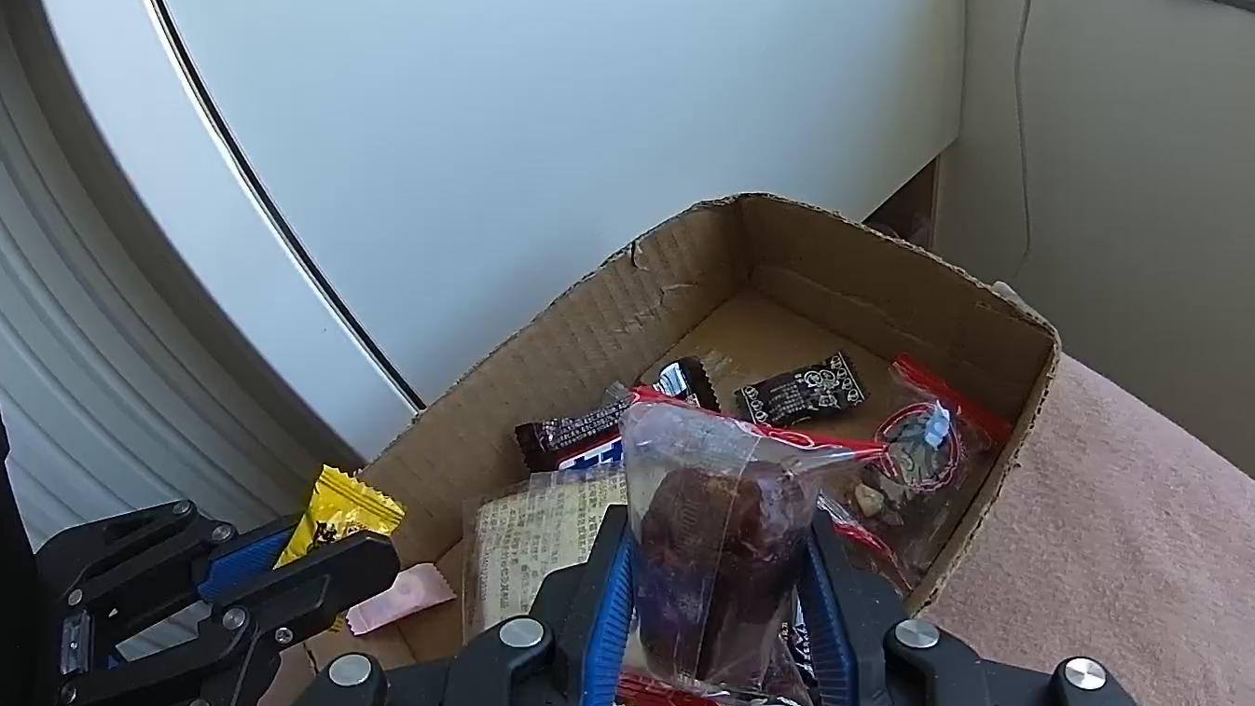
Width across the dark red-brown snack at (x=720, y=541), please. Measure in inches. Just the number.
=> 1.1
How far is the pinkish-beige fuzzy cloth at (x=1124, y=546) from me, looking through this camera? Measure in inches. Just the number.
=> 7.0
